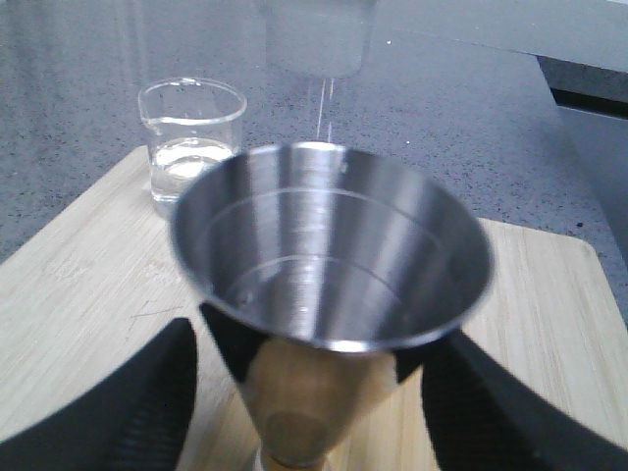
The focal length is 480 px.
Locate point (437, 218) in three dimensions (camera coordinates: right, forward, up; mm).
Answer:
(23, 90, 0)

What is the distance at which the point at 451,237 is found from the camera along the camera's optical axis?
8.6 cm

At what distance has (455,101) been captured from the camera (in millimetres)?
490

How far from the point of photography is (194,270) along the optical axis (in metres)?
0.083

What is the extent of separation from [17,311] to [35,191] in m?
0.114

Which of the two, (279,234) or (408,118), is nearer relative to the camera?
(279,234)

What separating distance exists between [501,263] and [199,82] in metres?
0.185

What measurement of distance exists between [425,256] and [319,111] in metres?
0.356

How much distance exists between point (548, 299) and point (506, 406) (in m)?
0.188

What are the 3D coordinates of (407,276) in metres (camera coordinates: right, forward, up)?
(0.018, 0.094, -0.012)

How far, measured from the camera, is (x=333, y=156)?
0.097 m

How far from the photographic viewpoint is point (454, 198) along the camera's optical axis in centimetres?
9.0

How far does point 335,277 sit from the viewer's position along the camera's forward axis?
0.342 ft

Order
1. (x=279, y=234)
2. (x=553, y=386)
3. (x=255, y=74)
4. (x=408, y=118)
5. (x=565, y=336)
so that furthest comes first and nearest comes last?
(x=255, y=74) → (x=408, y=118) → (x=565, y=336) → (x=553, y=386) → (x=279, y=234)

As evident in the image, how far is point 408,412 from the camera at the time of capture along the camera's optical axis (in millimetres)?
181

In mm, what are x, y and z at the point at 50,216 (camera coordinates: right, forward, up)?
(-146, 270, 0)

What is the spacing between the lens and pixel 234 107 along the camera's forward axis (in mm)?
243

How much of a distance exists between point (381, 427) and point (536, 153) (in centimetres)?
31.5

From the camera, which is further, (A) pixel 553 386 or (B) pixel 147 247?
(B) pixel 147 247

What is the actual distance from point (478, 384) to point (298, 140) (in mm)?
315

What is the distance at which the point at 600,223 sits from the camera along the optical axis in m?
0.333

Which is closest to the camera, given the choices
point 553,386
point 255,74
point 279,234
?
point 279,234

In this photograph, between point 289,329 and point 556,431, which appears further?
point 289,329
